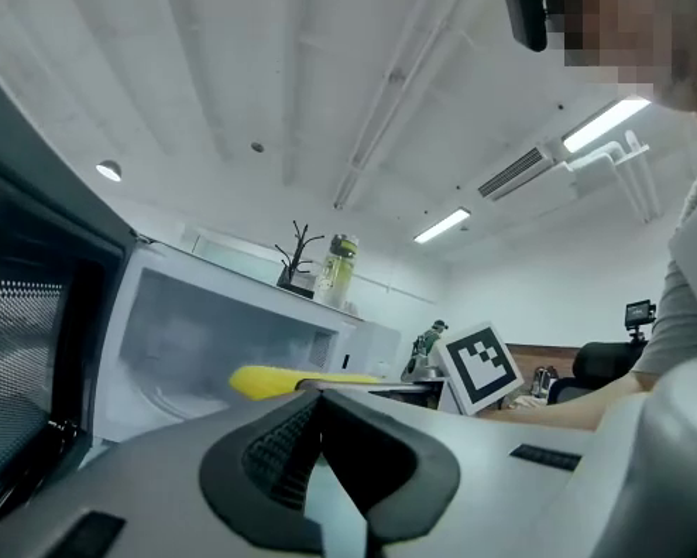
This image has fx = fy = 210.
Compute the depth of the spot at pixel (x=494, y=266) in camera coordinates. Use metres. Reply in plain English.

Roughly 3.61 metres.

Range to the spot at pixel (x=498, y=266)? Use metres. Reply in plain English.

About 3.53 metres from the camera.

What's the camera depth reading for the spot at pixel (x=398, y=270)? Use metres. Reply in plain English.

The depth is 4.46 metres.

